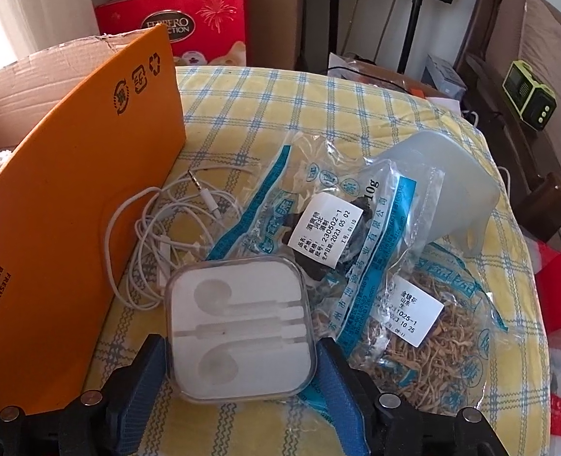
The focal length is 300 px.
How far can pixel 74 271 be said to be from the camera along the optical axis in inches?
3.79

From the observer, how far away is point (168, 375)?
101 millimetres

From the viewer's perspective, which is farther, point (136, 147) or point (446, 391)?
point (136, 147)

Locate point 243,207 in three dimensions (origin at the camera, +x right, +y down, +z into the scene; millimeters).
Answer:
(-20, -11, 162)

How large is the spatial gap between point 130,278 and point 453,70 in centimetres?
101.8

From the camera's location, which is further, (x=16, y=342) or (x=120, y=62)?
(x=120, y=62)

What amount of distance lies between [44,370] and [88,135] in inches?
3.66

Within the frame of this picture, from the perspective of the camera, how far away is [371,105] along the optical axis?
266 millimetres

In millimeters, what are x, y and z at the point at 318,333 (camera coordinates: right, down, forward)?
(18, 46, 125)

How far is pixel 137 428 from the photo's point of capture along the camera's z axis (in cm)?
6.4

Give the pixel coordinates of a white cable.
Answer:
(170, 227)

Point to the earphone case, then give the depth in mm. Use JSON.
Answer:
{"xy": [242, 329], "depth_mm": 113}

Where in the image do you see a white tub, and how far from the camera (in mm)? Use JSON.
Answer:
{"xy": [447, 183], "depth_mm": 134}

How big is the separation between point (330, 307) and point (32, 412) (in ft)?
0.434

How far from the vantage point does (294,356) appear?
0.357ft

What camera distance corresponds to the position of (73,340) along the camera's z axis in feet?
0.316

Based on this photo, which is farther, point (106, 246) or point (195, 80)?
point (195, 80)

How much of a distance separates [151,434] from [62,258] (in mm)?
84

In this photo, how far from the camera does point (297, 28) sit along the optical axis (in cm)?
59.0

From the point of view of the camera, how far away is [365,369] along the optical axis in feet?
0.368
